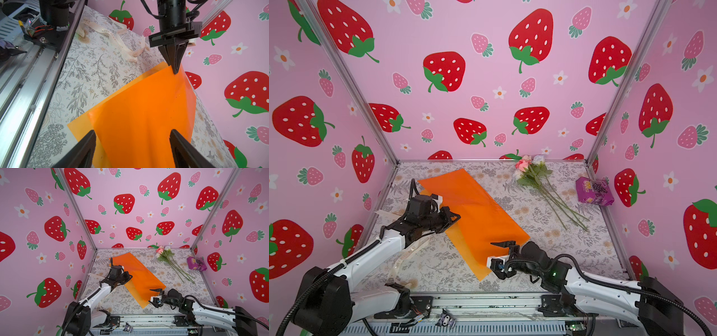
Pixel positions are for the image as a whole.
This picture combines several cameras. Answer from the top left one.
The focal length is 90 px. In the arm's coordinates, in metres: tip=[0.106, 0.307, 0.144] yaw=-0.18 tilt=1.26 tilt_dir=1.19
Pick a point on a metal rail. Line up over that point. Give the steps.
Metal rail: pixel (36, 65)
Spot straight below the gripper: (94, 153)
Gap right in the image ≈ -0.161 m
Gap up in the image ≈ 0.136 m
Image right, in the arm's axes = (cos(yaw), sin(yaw)) = (cos(-0.18), sin(-0.18)) = (0.984, -0.179)
Image up, in the arm's axes = (-sin(yaw), cos(yaw)) = (0.179, 0.984)
Move = gap right × image right + gap up × image up = -0.161 × (0.984, -0.179) + 0.136 × (0.179, 0.984) = (-0.134, 0.163) m
New position = tip + move = (0.106, 0.307) + (-0.134, 0.163) = (-0.028, 0.470) m
Length of the move = √((-0.134)² + 0.163²) = 0.211 m
Lined up before moving (within 0.02 m)? 0.211 ≥ 0.02, so no
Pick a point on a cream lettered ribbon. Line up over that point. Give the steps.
Cream lettered ribbon: pixel (116, 36)
Spot straight below the gripper: (94, 153)
Gap right in the image ≈ -0.016 m, ignoring height (the point only appears right of the landing spot because of the viewpoint)
Gap up in the image ≈ 0.396 m
Image right, in the arm's axes = (cos(yaw), sin(yaw)) = (cos(-0.18), sin(-0.18)) = (0.984, -0.179)
Image up, in the arm's axes = (-sin(yaw), cos(yaw)) = (0.179, 0.984)
Move = gap right × image right + gap up × image up = -0.016 × (0.984, -0.179) + 0.396 × (0.179, 0.984) = (0.055, 0.393) m
New position = tip + move = (0.106, 0.307) + (0.055, 0.393) = (0.161, 0.700) m
Length of the move = √(0.055² + 0.393²) = 0.397 m
Lined up before moving (within 0.02 m)? 0.397 ≥ 0.02, so no
